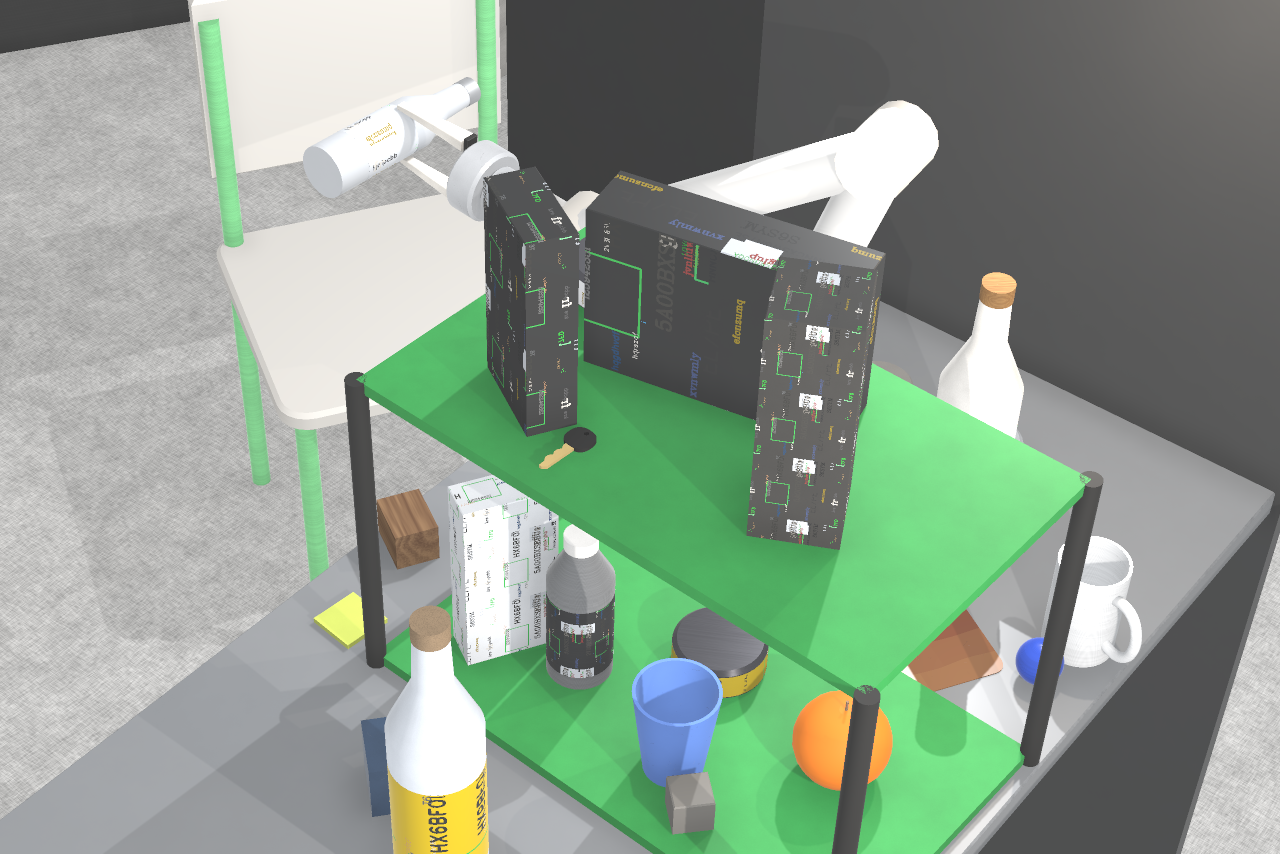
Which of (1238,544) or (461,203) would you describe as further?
(461,203)

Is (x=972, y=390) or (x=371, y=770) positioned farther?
(x=972, y=390)

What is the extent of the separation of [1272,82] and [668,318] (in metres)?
0.618

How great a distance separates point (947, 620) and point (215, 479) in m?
2.050

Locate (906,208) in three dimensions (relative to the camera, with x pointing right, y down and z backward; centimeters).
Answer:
(27.6, -22.6, -227.4)

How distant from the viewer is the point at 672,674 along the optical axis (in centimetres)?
183.7

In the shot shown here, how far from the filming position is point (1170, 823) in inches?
98.58

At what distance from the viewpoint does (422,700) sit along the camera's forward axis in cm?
161.7

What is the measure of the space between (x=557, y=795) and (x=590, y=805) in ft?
0.106

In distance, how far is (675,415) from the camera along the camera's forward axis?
1719 millimetres

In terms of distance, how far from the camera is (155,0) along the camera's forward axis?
4.363 meters

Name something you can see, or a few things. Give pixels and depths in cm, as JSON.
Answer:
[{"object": "key", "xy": [571, 444], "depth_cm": 168.4}, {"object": "box", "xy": [498, 567], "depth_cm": 187.6}]

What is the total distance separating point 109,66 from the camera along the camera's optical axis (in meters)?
4.288

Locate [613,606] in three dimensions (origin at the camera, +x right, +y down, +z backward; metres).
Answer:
(-0.023, 0.154, -1.886)

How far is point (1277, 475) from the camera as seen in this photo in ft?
7.035

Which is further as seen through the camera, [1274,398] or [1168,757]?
[1168,757]

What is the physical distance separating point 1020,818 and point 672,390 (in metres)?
1.148

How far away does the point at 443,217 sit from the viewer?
3173 mm
